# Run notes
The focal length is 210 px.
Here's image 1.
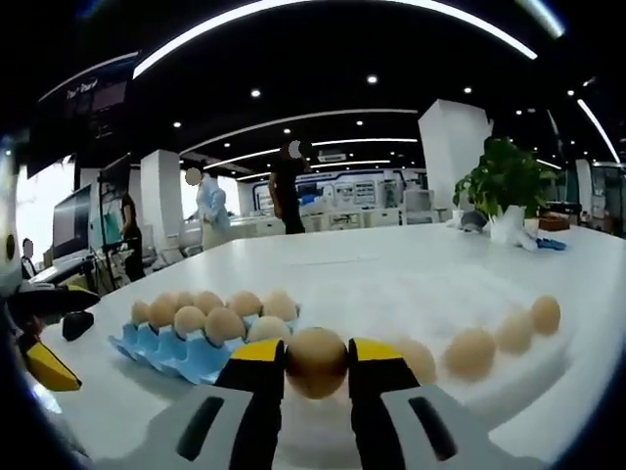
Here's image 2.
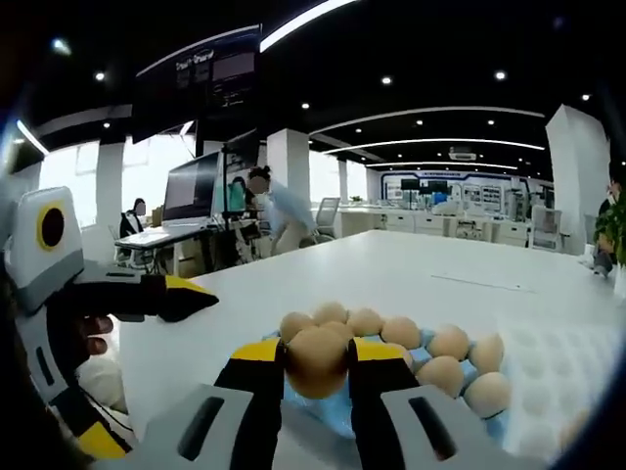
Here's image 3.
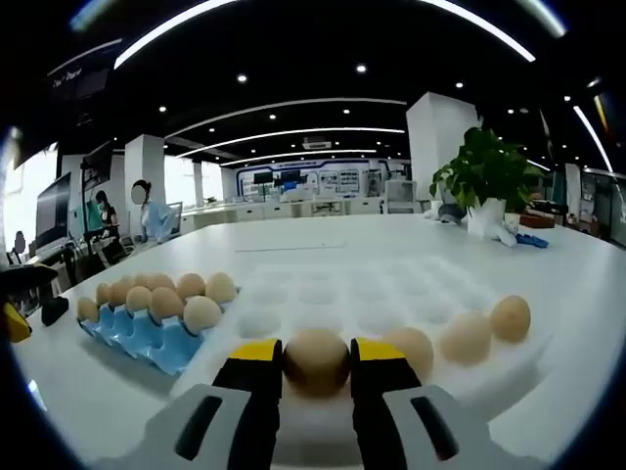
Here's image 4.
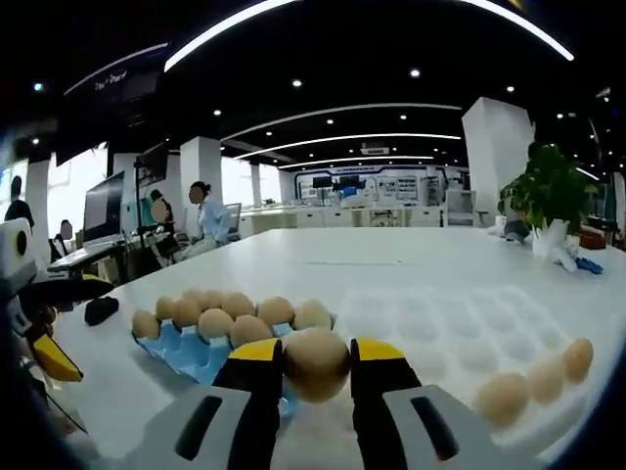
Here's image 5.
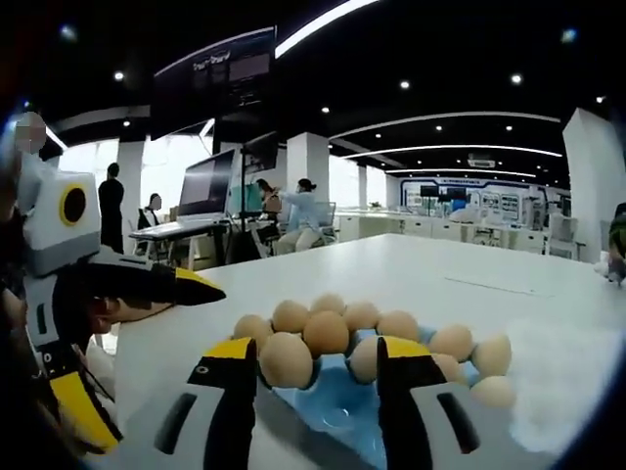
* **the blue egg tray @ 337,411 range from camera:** 0.105 m.
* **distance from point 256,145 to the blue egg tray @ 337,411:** 1.961 m.
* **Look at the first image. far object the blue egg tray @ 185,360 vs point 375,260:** Point 375,260.
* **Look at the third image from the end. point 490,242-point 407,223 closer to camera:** Point 490,242.
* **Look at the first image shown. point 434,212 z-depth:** 2.714 m.
